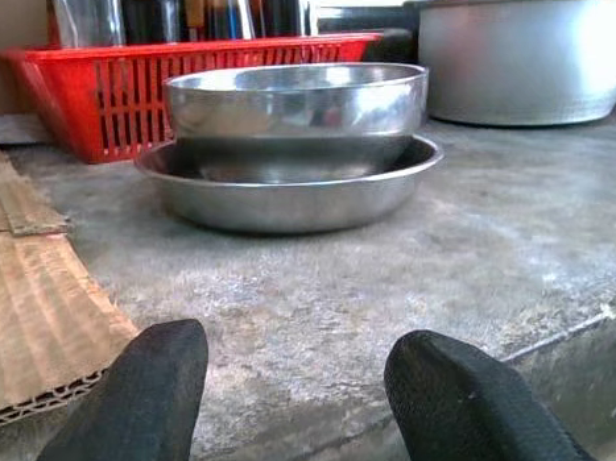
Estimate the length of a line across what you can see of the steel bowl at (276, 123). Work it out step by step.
Real size ≈ 12.9 cm
Endpoints: (173, 128), (421, 118)
Apparent size = sqrt((421 - 173)^2 + (128 - 118)^2) = 248 px
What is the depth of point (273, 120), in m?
0.246
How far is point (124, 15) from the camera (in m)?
0.417
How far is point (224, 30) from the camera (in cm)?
45.1
